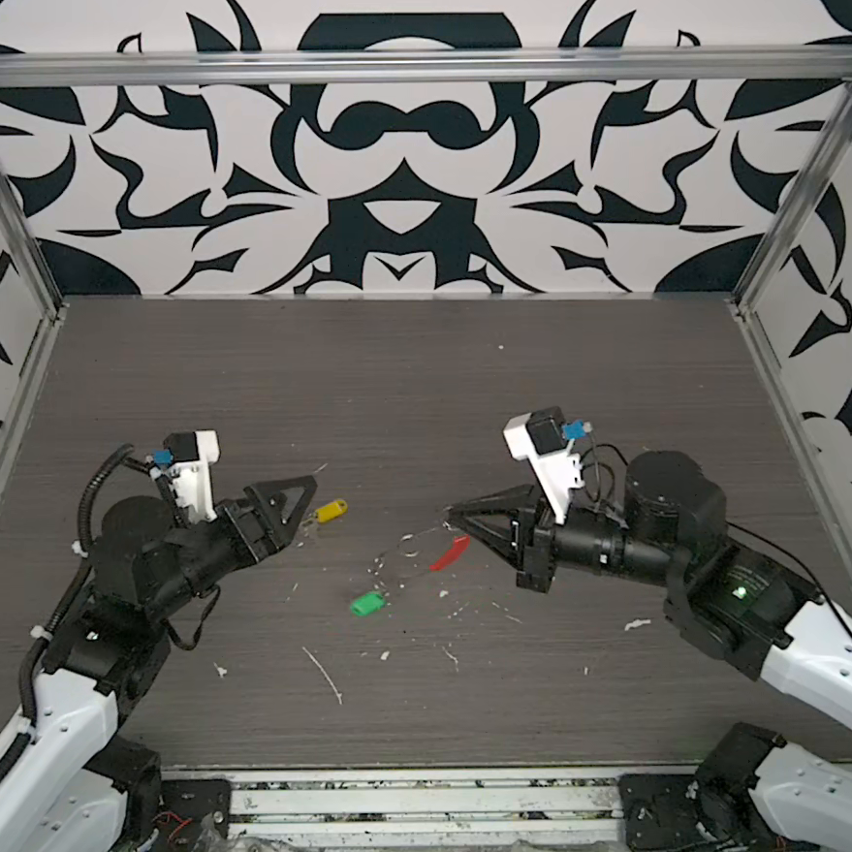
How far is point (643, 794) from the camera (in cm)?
76.1
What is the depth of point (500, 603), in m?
0.906
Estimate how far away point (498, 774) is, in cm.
77.9
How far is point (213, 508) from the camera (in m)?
0.695
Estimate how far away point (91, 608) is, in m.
0.628
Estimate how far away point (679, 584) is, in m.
0.559
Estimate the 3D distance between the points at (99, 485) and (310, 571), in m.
0.424
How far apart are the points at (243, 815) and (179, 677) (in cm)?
26.7
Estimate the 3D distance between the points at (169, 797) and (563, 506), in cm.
50.8
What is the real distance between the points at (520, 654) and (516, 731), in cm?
8.3
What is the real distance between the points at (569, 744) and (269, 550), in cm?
41.3
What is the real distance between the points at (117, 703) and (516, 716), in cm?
45.2
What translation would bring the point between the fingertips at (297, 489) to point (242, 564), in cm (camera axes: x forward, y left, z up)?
-7.1, 4.5, -6.1
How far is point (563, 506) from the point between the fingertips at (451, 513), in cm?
10.5
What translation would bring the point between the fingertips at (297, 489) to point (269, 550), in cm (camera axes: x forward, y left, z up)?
-9.8, 1.5, -4.0
